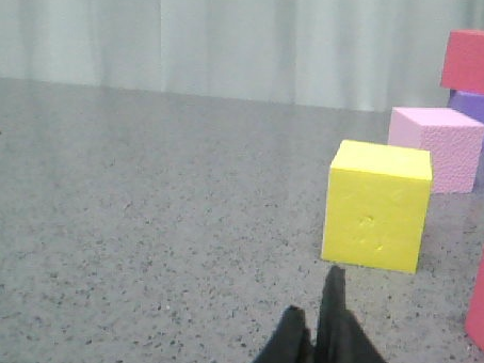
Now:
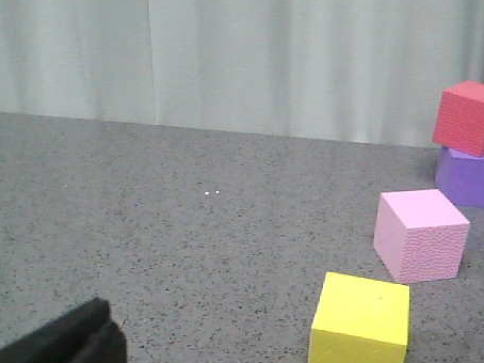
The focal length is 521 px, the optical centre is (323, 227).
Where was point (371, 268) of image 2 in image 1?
hidden
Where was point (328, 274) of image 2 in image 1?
[343, 142]
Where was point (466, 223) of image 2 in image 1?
[482, 128]
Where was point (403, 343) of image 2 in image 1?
[428, 180]
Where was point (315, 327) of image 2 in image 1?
[333, 167]
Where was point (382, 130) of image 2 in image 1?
[387, 98]
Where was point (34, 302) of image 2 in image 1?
[34, 191]
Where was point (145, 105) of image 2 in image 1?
[151, 71]
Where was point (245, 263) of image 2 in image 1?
[254, 176]
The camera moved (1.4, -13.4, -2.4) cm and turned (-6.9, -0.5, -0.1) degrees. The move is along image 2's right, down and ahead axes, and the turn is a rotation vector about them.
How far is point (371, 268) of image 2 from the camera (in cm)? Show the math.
Match in image 1: hidden, so can't triangulate
Estimated depth ≈ 48.7 cm
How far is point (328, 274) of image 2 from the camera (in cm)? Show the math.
Match in image 1: (343, 142)
Lens distortion: small
Without the rotation = (343, 142) rotated by (6.9, 0.5, 0.1) degrees = (348, 76)
Parallax in y = 76 - 274 = -198 px
Pixels from centre = 76 - 227 = -151 px
Depth = (focal length * move down - pixels from centre * move ahead) / parallax = (521 * (-13.4) - (-151) * (-2.4)) / (-198) = (-6981.4 - 362.4) / (-198) = -7343.8 / (-198) = 37.1 cm
